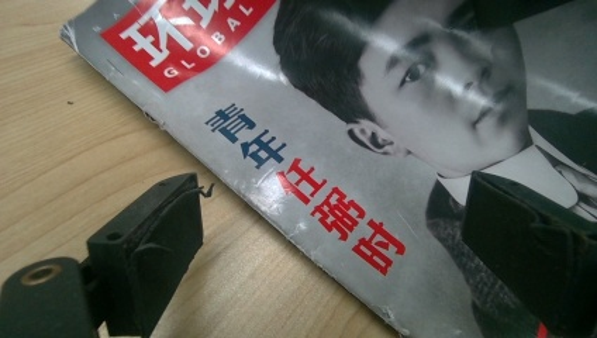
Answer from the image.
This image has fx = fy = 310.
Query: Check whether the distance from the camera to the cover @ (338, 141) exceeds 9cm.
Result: Yes
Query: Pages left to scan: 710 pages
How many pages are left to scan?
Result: There are 710 pages left to scan.
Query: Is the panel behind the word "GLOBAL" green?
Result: No, the panel behind the word "GLOBAL" is red.
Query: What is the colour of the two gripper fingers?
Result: The gripper fingers are black.
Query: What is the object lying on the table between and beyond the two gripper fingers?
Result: It is a magazine.
